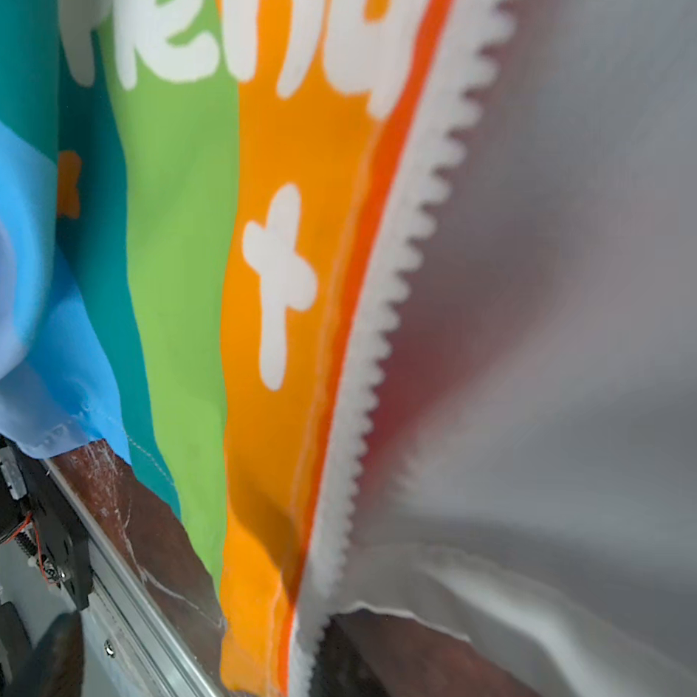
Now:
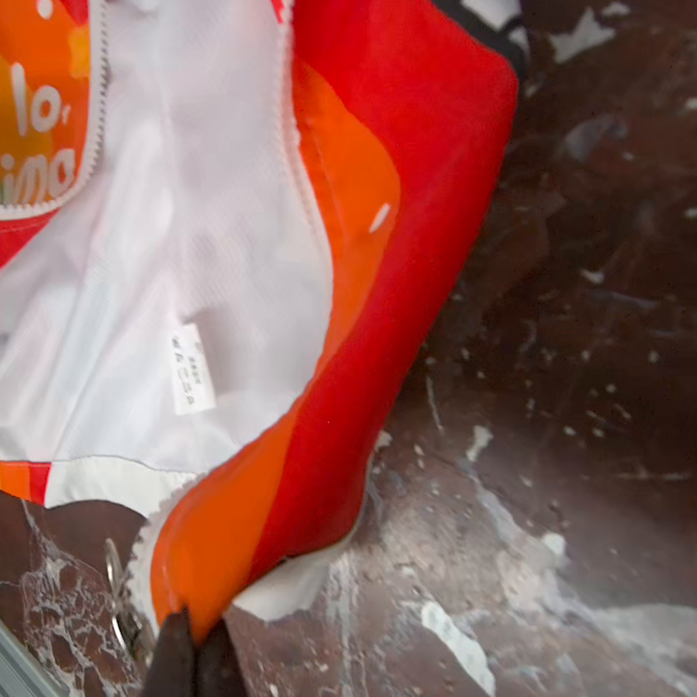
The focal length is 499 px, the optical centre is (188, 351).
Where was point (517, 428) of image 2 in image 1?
out of view
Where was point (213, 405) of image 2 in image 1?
out of view
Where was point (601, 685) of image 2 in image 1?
out of view
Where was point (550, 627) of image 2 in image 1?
out of view
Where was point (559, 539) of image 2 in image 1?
out of view
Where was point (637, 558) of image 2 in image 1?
out of view
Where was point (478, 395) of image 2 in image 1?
out of view
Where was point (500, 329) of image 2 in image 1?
out of view
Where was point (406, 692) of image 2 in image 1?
out of view
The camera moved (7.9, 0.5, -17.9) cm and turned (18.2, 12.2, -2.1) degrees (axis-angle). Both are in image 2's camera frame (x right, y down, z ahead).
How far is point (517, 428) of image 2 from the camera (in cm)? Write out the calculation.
Match in image 1: out of view, so can't triangulate
Estimated depth ~ 13.6 cm
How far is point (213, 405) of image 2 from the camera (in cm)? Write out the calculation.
Match in image 1: out of view, so can't triangulate
Estimated depth ~ 18.7 cm
